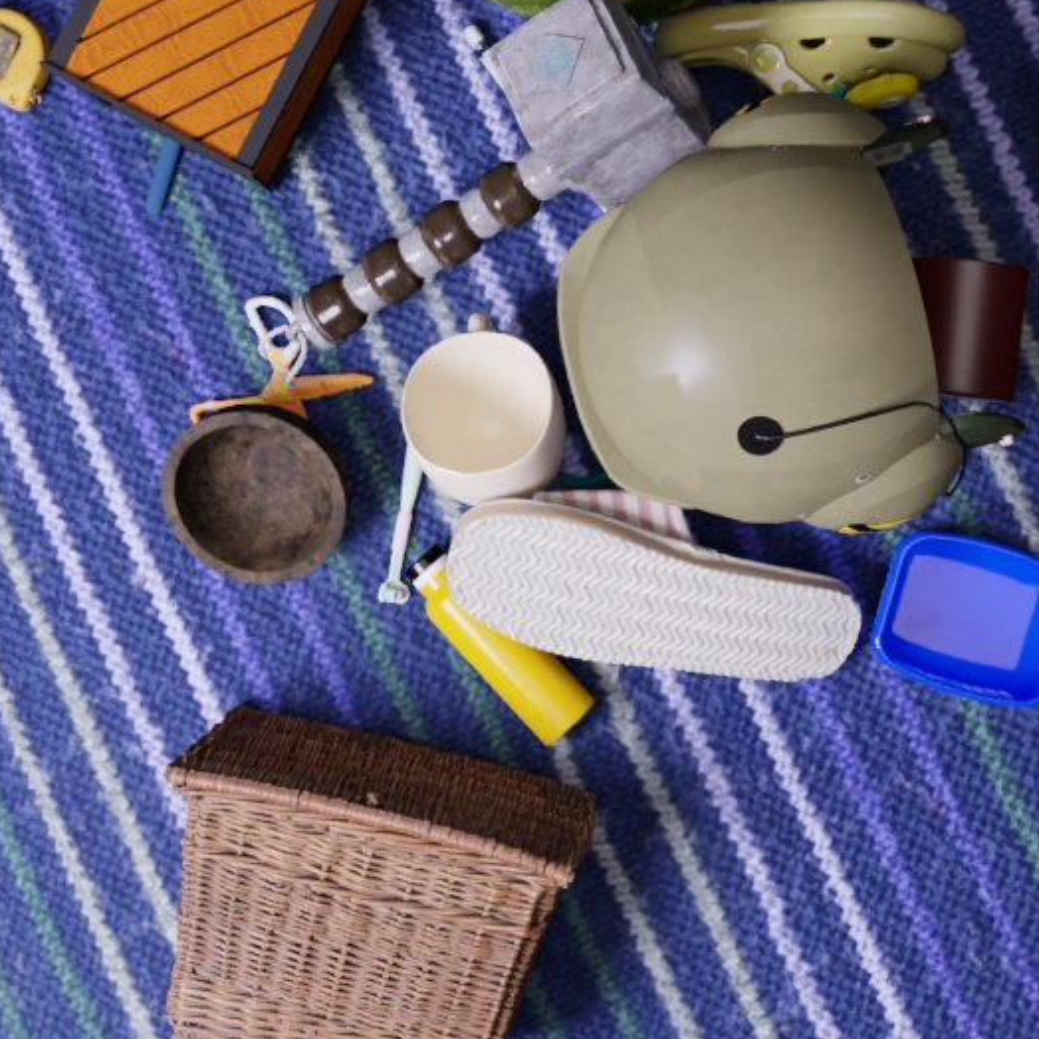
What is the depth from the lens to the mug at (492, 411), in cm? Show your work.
Edges: (475, 316), (475, 506)
True span across the line of sight: about 12.0 cm
Span in pixels = 506 - 316 = 190 px
Focal length: about 1820 px
Distance = focal length * true span / span in pixels = 1820 * 12.0 / 190 = 114.9 cm
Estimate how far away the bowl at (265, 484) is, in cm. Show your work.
Edges: (161, 497), (347, 498)
True span across the line of sight: about 12.0 cm
Span in pixels = sqrt((347 - 161)^2 + (498 - 497)^2) = 186 px
Distance = focal length * true span / span in pixels = 1820 * 12.0 / 186 = 117.4 cm
